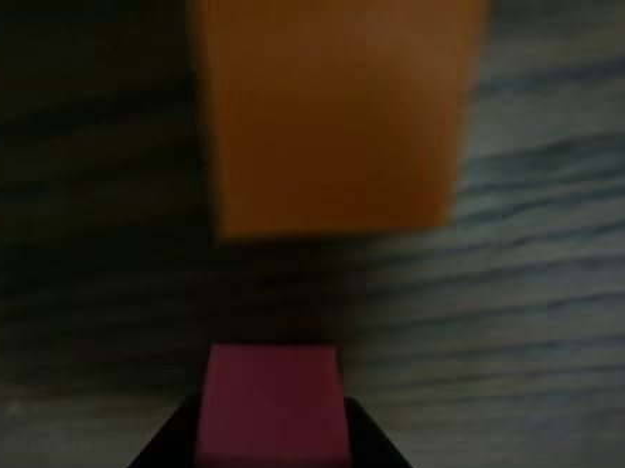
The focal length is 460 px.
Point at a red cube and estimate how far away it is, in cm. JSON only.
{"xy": [273, 450], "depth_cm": 7.4}
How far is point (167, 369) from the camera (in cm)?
9.9
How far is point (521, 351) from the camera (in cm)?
9.5
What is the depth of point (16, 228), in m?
0.082
